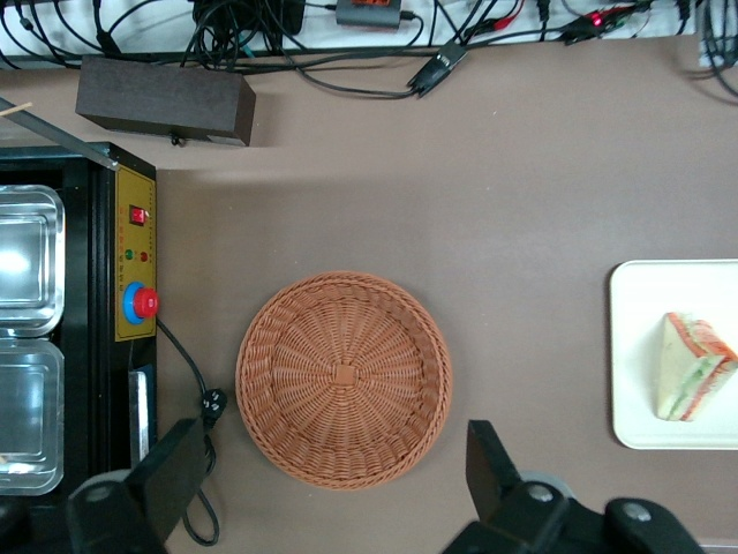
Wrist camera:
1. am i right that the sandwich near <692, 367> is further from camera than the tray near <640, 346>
no
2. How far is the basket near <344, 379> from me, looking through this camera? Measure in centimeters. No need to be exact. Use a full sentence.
The basket near <344, 379> is at a depth of 64 cm.
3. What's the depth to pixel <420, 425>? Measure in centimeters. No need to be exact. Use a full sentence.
The z-distance from the camera to pixel <420, 425> is 61 cm.
